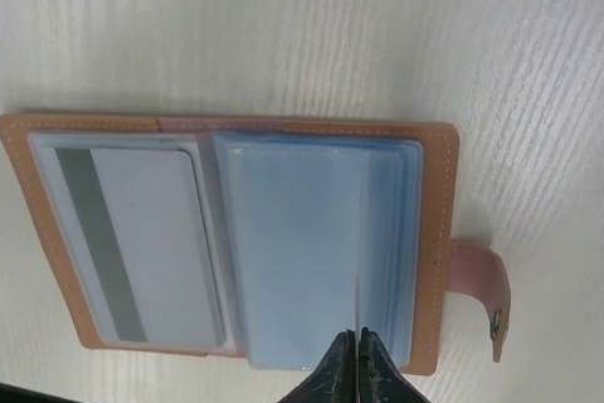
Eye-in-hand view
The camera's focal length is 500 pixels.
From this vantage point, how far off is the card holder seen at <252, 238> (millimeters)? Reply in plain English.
The z-distance from the camera to the card holder seen at <252, 238> is 181 mm.

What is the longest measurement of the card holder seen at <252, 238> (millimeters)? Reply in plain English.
The span of the card holder seen at <252, 238> along its longest direction is 173 mm.

